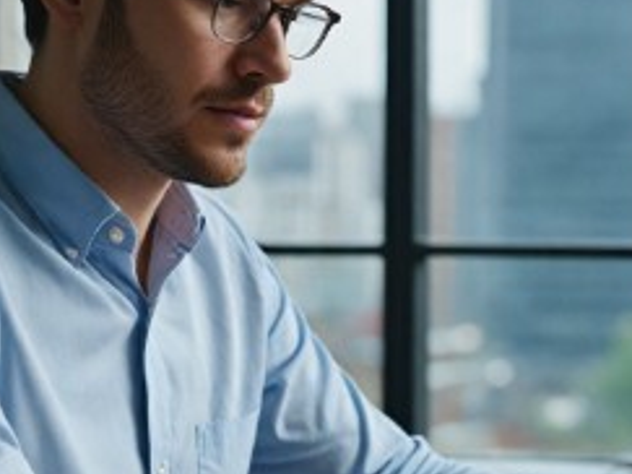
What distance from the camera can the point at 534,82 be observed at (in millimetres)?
3954

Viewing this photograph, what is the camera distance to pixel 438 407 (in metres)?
3.81

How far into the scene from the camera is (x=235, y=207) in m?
4.13

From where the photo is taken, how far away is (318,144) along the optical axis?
13.0ft

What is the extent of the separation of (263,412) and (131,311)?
10.4 inches

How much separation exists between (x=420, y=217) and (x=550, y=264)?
27 centimetres

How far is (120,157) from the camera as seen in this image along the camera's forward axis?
1.94m

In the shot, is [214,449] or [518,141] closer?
[214,449]

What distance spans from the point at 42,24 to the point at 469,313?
1966mm

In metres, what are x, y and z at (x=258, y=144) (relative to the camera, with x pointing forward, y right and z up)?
(4.09, -0.11, 0.17)

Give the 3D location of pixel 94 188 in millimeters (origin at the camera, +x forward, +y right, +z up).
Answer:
(1900, -191, 42)

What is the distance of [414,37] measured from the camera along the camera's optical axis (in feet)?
12.2

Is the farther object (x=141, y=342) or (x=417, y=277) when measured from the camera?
(x=417, y=277)

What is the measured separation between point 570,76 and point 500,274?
0.39 m

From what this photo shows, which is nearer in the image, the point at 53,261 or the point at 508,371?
the point at 53,261

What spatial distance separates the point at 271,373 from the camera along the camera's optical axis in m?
2.14

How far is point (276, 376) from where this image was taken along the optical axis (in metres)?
2.15

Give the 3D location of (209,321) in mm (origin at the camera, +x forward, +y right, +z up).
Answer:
(2055, -100, -79)

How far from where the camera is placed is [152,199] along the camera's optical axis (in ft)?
6.49

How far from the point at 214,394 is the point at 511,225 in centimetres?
194

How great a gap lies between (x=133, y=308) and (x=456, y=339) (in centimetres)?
197
